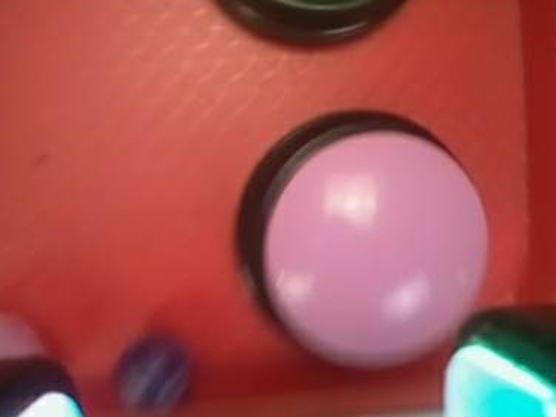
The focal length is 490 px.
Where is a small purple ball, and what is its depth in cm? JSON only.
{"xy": [155, 362], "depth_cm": 16.4}
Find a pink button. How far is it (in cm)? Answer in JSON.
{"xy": [376, 228], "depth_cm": 14.4}
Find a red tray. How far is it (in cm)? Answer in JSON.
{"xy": [66, 195], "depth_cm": 17.2}
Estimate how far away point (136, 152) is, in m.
0.173
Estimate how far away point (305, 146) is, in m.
0.154
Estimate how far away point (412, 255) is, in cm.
14.5
